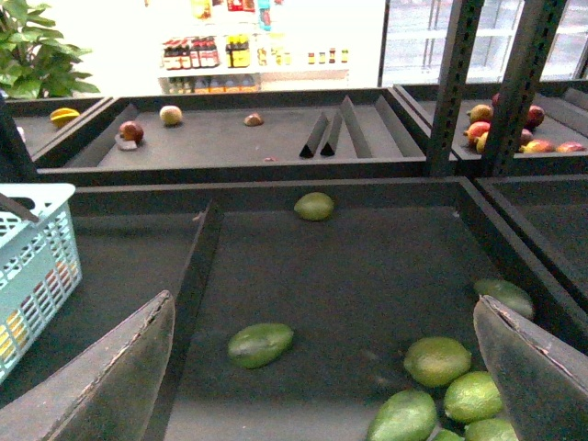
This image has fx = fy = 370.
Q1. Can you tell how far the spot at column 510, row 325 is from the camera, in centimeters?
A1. 8.5 cm

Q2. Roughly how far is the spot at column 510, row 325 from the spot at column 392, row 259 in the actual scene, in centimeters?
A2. 68.1 cm

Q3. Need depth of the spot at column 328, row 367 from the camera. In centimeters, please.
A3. 53.6 cm

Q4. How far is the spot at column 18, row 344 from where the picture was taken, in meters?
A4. 0.544 m

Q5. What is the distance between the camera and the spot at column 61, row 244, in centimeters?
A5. 62.6 cm

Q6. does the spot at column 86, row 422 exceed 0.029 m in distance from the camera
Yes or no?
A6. yes

